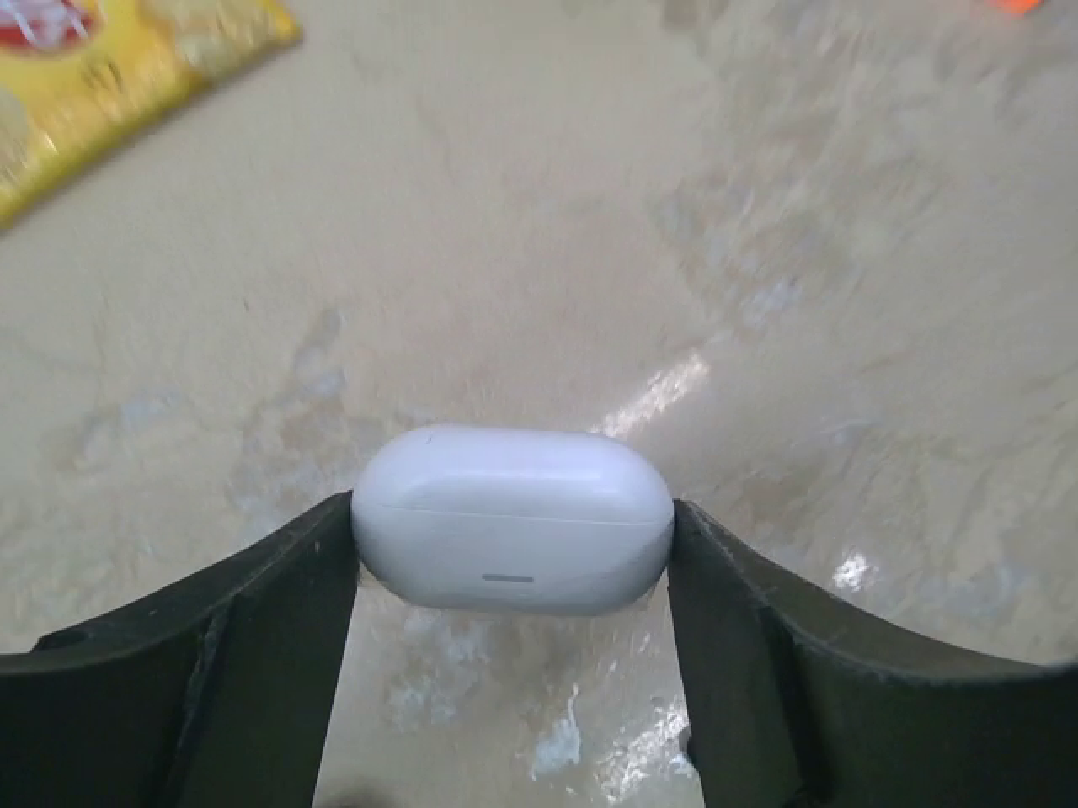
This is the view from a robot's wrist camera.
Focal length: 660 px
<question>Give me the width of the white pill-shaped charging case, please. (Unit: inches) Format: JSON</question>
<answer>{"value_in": 1.4}</answer>
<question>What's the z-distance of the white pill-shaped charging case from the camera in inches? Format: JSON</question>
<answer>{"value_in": 5.0}</answer>
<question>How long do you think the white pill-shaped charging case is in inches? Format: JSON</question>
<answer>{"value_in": 2.5}</answer>
